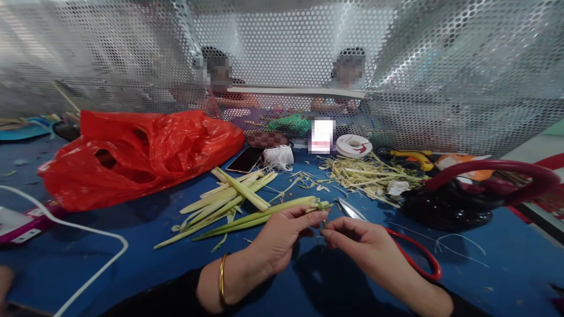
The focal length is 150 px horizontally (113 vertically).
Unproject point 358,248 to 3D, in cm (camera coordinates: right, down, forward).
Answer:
(9.1, 14.3, 17.8)

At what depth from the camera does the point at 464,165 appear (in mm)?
238

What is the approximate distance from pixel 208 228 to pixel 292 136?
472mm

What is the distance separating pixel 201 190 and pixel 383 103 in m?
0.653

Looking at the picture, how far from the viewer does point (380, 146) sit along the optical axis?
531 millimetres

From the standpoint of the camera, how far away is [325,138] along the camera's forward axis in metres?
0.536

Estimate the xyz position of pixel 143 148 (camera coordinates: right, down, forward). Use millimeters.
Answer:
(-279, -26, 315)

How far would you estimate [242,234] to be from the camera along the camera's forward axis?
29.8 centimetres

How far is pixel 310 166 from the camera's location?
49.2 cm

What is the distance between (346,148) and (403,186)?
7.85 inches

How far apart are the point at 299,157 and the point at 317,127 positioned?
0.494ft

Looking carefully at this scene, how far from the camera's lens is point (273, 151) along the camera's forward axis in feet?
1.478

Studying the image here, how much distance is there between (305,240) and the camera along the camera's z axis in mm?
286

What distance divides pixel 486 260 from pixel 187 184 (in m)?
0.652

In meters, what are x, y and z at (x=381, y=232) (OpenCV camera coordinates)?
(0.126, 0.125, 0.189)

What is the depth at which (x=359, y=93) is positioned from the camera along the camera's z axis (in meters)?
0.417

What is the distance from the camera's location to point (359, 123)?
52.1cm
